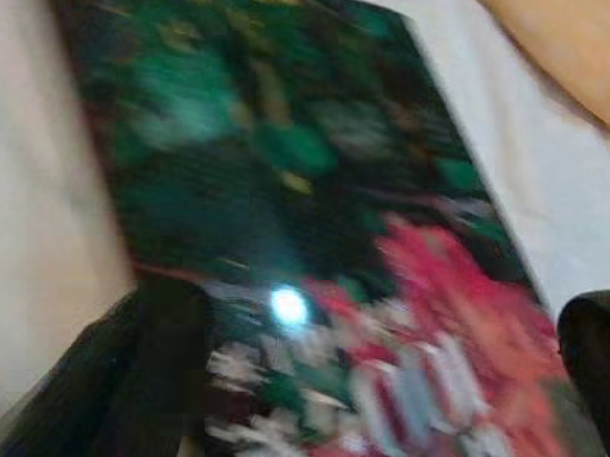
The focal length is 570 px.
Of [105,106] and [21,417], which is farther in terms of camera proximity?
[105,106]

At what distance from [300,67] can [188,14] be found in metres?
0.037

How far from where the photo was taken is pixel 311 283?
5.85 inches

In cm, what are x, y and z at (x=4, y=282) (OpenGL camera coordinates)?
(-6.2, -1.1, -12.1)

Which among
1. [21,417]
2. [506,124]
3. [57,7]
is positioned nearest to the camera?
[21,417]

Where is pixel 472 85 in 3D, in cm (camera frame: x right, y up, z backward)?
(7.6, 6.5, -25.8)

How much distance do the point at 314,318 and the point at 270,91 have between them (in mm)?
74

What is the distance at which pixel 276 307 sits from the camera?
0.460ft

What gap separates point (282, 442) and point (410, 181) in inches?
3.86

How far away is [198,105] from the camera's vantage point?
0.530 ft

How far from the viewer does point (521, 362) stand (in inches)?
6.83

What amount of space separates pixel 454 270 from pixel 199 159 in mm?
85

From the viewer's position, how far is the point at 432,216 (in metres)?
0.185

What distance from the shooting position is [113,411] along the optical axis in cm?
6.4

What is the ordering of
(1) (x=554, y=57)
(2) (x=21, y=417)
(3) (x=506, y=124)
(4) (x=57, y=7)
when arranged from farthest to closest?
1. (1) (x=554, y=57)
2. (3) (x=506, y=124)
3. (4) (x=57, y=7)
4. (2) (x=21, y=417)

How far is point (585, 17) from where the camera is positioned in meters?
0.314

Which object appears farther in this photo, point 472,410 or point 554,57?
point 554,57

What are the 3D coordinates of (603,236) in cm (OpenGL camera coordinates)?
(14.2, -0.4, -26.1)

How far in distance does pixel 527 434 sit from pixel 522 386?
0.047 feet

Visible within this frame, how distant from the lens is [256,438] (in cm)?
12.1

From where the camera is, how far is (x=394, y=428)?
0.457 ft

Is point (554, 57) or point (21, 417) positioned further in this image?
point (554, 57)

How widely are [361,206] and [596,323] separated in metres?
0.092
